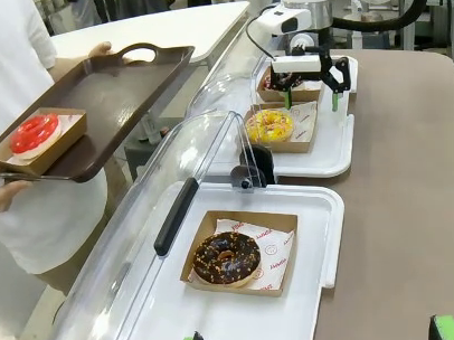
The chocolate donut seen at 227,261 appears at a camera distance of 54.5 cm.
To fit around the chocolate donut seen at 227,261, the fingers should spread 9.2 cm.
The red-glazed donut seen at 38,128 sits 47.4 cm from the camera.
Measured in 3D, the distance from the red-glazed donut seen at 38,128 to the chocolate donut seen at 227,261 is 32.3 cm.
